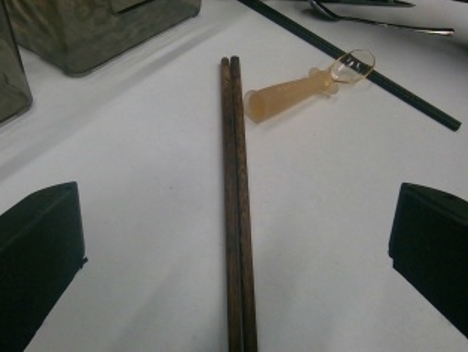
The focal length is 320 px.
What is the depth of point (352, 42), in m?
0.311
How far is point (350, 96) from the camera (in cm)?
24.8
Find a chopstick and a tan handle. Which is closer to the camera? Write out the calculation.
Chopstick: at (239, 277), depth ≈ 14.1 cm
Tan handle: at (268, 101), depth ≈ 20.2 cm
Comparison: 14.1 < 20.2
Answer: chopstick
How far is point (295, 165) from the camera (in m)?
0.191
